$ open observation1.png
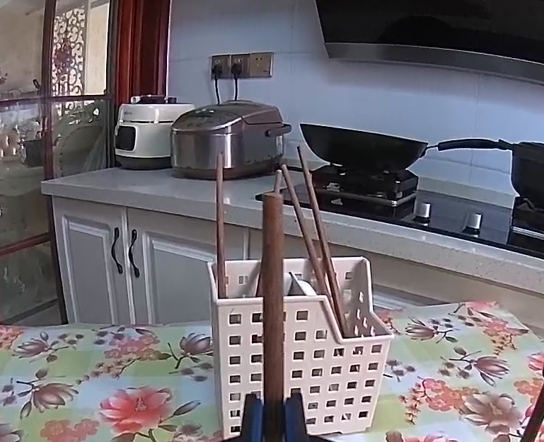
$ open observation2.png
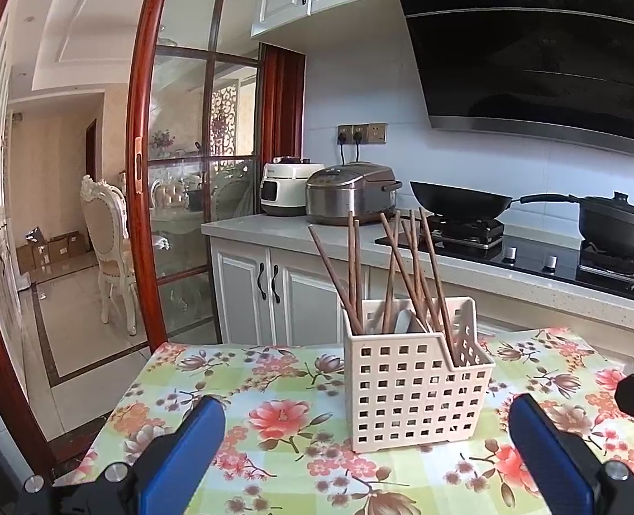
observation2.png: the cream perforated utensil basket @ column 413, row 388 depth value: 30.0 centimetres
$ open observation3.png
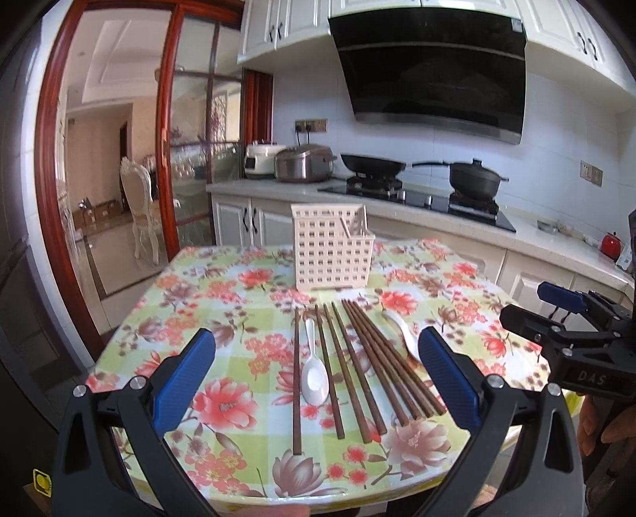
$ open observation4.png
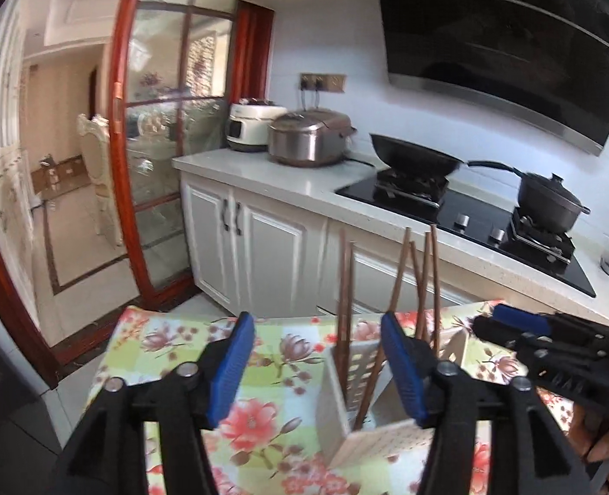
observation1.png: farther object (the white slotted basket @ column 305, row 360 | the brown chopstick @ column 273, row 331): the white slotted basket
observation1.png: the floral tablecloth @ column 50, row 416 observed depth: 36.5 centimetres
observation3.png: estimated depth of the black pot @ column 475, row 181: 75.4 centimetres
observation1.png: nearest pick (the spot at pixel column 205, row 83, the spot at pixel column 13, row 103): the spot at pixel column 13, row 103
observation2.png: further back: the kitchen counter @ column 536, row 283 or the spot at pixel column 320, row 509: the kitchen counter @ column 536, row 283
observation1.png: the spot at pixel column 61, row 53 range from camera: 141.1 centimetres
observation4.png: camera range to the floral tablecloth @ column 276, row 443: 25.0 centimetres
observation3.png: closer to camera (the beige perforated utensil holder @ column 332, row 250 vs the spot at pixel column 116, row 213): the beige perforated utensil holder @ column 332, row 250
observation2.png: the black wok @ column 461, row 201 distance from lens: 85.4 centimetres
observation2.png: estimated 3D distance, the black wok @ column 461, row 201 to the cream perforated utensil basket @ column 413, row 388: 68.4 centimetres
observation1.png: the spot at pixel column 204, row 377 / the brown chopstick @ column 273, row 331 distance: 37.3 centimetres
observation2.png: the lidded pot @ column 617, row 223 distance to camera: 58.9 centimetres
